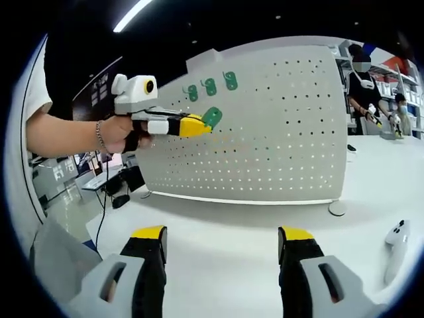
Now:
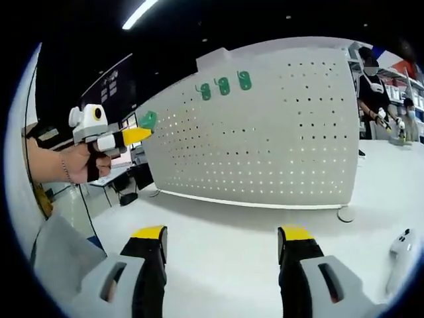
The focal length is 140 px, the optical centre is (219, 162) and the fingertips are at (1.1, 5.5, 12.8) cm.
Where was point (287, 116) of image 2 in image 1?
[274, 114]
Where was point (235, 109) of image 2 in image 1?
[222, 109]
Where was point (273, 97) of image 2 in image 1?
[259, 96]
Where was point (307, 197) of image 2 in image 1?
[296, 193]
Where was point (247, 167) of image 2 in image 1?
[235, 165]
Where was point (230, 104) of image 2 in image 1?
[217, 104]
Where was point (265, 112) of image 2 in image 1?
[252, 111]
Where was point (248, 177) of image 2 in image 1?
[236, 175]
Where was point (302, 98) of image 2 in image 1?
[288, 96]
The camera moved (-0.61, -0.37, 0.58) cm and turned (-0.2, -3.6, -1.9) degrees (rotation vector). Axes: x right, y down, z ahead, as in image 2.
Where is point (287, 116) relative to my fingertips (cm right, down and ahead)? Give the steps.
In image 1: (274, 114)
Lens distortion: too large to triangulate
Depth ≈ 25.3 cm
Right of the camera ≈ 14.1 cm
Down from the camera ≈ -9.4 cm
From the fingertips = (right, down, depth) - fingertips = (14.1, -9.4, 25.3) - (1.1, 5.5, 12.8) = (13.0, -14.9, 12.5) cm
Would the fingertips close on that exact spot? no
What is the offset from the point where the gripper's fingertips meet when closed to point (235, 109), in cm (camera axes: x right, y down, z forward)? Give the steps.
In image 1: (222, 109)
Lens distortion: small
Corrected for the turn = (222, 109) rotated by (0.2, 3.6, 1.9) degrees = (233, 109)
Parallax in x = 233 - 235 = -2 px, too small to triangulate
Depth ≈ 30.2 cm
Right of the camera ≈ 3.7 cm
Down from the camera ≈ -12.1 cm
From the fingertips = (right, down, depth) - fingertips = (3.7, -12.1, 30.2) - (1.1, 5.5, 12.8) = (2.6, -17.6, 17.4) cm
Would the fingertips close on that exact spot? no
